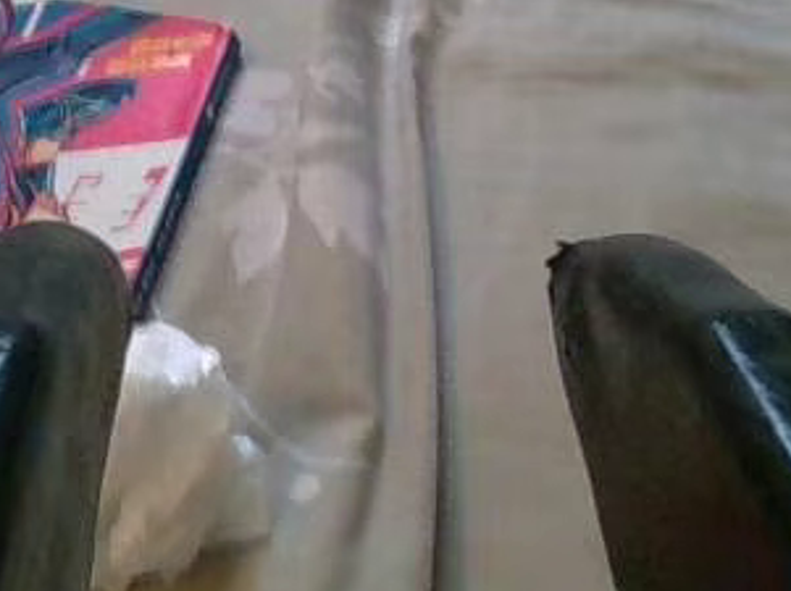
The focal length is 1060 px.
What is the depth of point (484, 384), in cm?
29.8
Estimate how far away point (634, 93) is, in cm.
36.0
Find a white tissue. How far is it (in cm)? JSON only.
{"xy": [182, 476], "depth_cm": 24.8}
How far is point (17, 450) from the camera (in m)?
0.064
